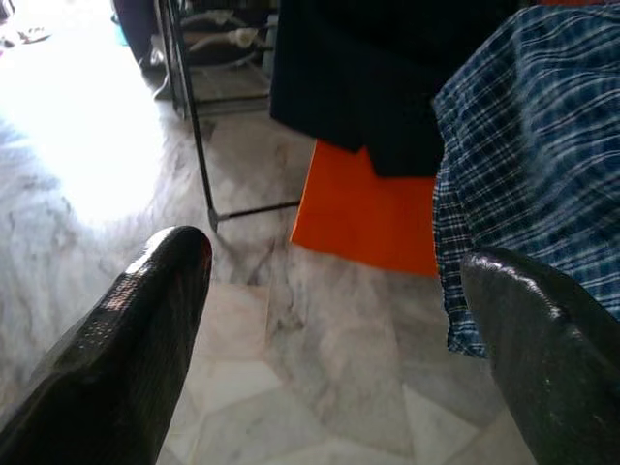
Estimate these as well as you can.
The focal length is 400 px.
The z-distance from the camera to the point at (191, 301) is 3.4 in.
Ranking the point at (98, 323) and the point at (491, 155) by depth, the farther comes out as the point at (491, 155).
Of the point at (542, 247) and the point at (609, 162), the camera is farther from the point at (542, 247).
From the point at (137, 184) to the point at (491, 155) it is 47.3 in.
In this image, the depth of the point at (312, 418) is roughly 30.8 in.
